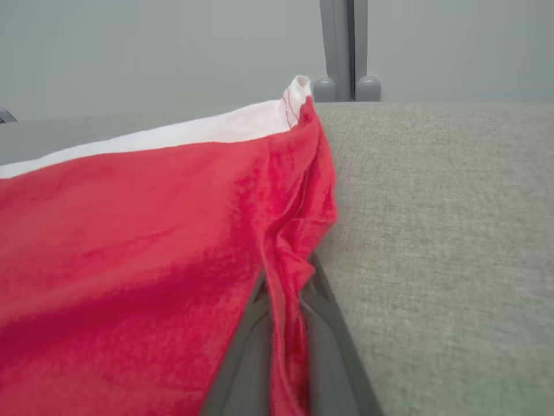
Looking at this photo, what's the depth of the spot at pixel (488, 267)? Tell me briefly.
Roughly 7.7 cm.

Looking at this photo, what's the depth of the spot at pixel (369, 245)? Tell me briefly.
Roughly 9.2 cm.

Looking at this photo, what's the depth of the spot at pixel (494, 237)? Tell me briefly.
Roughly 8.4 cm.

